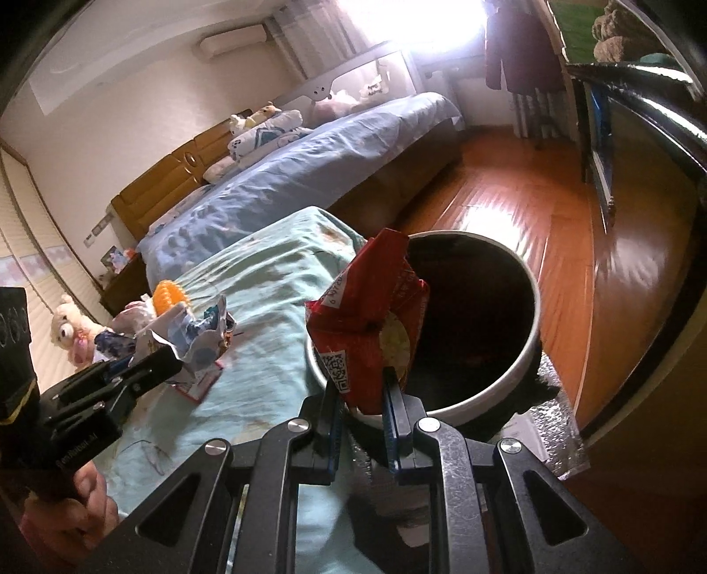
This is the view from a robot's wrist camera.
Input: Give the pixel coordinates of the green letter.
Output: I can't see the green letter here.
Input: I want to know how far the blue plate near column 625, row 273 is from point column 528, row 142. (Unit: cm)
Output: The camera can't see the blue plate from here.
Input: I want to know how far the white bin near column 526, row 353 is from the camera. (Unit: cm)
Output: Its depth is about 14.4 centimeters.
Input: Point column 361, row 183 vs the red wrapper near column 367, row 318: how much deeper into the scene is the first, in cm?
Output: It's 85.0 centimeters farther away.
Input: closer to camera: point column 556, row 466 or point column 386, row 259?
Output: Point column 386, row 259 is closer to the camera.
